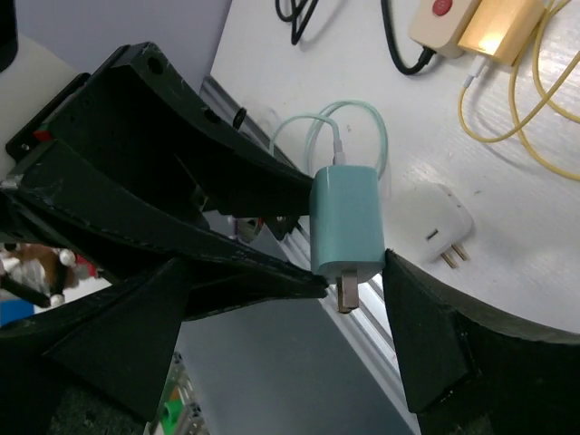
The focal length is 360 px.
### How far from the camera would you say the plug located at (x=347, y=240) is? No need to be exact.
Maybe 5 inches.

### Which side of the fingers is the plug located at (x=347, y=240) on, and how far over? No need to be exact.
Looks like 1 inch to the right.

